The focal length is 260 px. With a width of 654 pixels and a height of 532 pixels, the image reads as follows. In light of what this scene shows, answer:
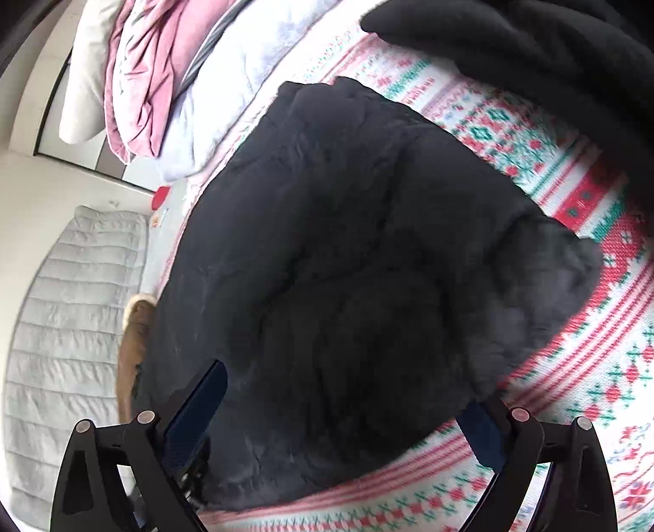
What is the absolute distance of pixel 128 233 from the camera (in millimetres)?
1302

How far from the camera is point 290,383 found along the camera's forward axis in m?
0.120

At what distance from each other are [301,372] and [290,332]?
0.022 meters

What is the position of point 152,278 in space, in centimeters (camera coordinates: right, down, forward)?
(-67.5, 3.8, 85.1)

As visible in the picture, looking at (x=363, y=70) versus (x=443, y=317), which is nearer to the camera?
(x=443, y=317)

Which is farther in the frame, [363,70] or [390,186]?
[363,70]

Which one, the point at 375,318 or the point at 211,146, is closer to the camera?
the point at 375,318

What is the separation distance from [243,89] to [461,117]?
15.15 inches

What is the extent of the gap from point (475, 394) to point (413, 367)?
0.088 ft

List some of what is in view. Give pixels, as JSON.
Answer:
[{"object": "blanket", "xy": [623, 340]}, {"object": "black fleece", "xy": [525, 57]}, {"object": "grey quilt", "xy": [68, 323]}]

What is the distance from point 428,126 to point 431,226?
6.0cm

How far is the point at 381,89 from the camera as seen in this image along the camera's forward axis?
184mm

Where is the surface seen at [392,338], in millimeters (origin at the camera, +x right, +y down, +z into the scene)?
(26, 28, 97)

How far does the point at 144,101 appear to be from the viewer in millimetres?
324

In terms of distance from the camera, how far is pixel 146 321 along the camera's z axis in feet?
2.061

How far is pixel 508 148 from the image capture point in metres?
0.101

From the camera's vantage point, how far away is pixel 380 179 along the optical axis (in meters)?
0.126

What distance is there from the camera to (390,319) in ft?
0.330
